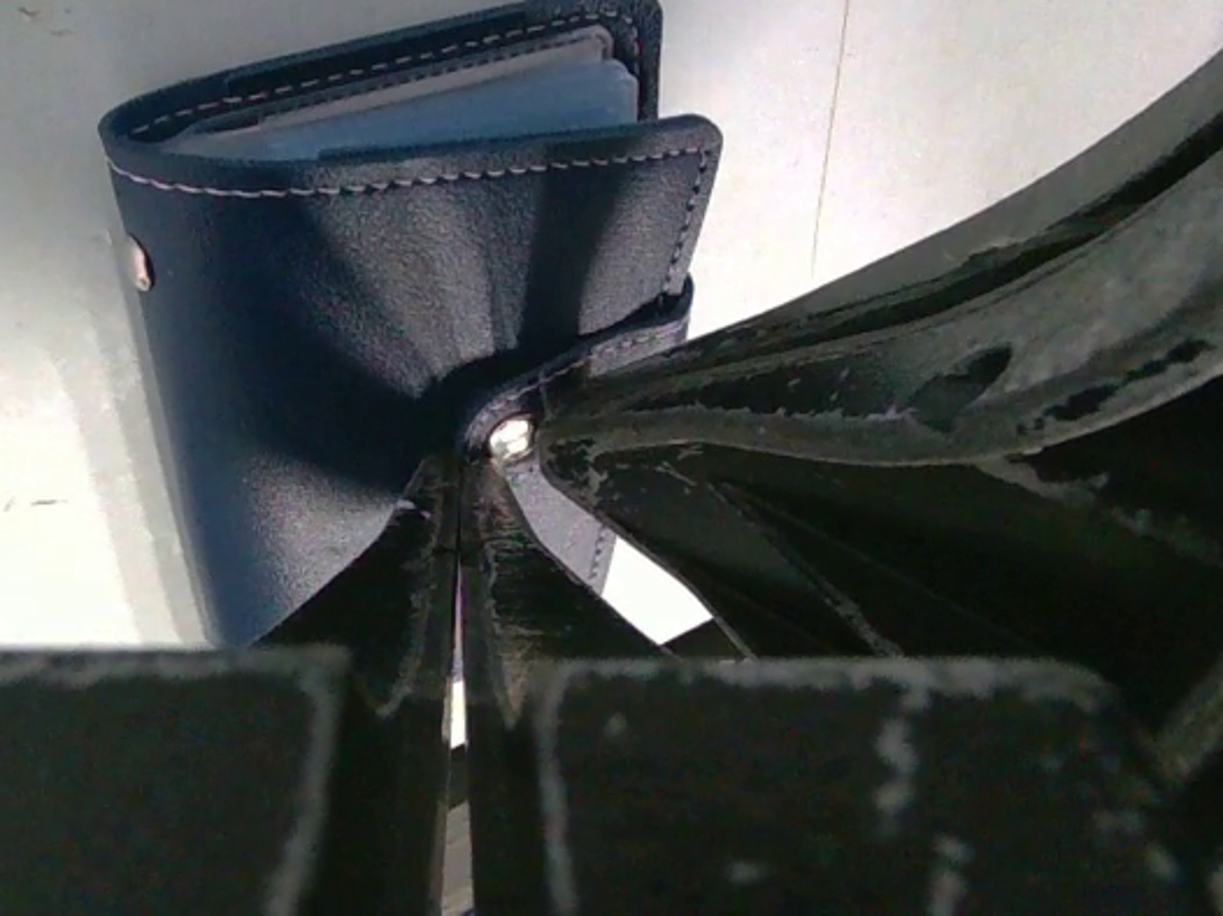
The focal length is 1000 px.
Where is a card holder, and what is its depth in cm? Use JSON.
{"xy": [380, 282], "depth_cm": 12.2}
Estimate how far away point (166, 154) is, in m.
0.108
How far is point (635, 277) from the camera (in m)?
0.140
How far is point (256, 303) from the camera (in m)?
0.118
